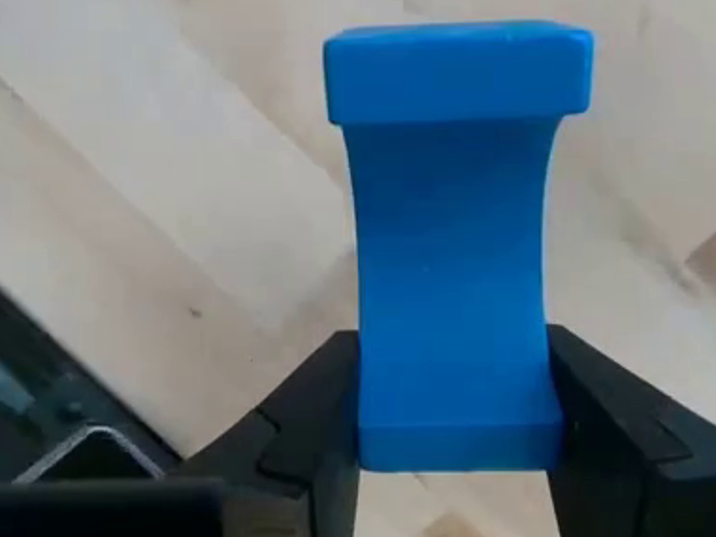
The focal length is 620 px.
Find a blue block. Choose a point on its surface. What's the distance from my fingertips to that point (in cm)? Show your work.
Where the fingertips would meet: pixel (444, 355), depth ~ 10.9 cm
Blue block: pixel (451, 95), depth ~ 7.9 cm
Forward = object depth - fingertip depth = 7.9 - 10.9 = -3.0 cm
Right of the fingertips ~ -0.2 cm
Down from the fingertips ~ -3.9 cm
Total distance = sqrt(forward**2 + right**2 + down**2) = sqrt((-3.0)**2 + (-0.2)**2 + (-3.9)**2) = 4.9 cm
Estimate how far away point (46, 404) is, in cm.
17.1
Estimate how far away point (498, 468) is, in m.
0.089
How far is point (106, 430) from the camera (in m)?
0.169
